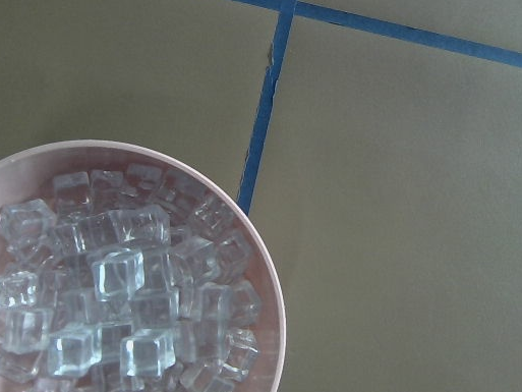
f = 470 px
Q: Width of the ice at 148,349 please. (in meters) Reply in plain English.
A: The breadth of the ice at 148,349 is about 0.03m.
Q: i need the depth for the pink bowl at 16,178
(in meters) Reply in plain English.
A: The camera is separated from the pink bowl at 16,178 by 0.26m.
